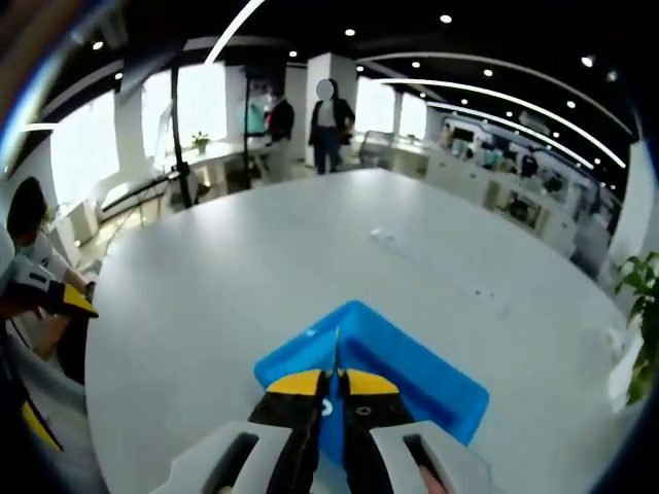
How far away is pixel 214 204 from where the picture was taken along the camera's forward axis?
0.571 meters

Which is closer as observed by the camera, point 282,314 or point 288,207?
point 282,314

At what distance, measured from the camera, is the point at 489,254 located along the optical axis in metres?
0.420

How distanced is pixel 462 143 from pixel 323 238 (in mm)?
4380

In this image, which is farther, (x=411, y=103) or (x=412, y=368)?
(x=411, y=103)

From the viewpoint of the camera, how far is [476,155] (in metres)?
3.169

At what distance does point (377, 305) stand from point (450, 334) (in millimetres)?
110

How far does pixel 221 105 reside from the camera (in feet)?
8.064

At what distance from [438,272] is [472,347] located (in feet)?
0.515

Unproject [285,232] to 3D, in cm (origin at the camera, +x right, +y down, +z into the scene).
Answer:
(-9.5, -6.4, 43.9)

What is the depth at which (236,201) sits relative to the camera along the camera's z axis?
583mm

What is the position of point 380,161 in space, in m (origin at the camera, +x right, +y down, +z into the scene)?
(0.537, -1.139, 2.211)

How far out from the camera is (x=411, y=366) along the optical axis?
187 mm

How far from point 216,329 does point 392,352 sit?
0.686ft

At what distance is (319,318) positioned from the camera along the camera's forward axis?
0.269 m

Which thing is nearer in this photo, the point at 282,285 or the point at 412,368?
the point at 412,368

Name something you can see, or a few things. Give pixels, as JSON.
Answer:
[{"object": "leafy plant", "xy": [644, 310]}]

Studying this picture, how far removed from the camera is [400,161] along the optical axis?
2716mm
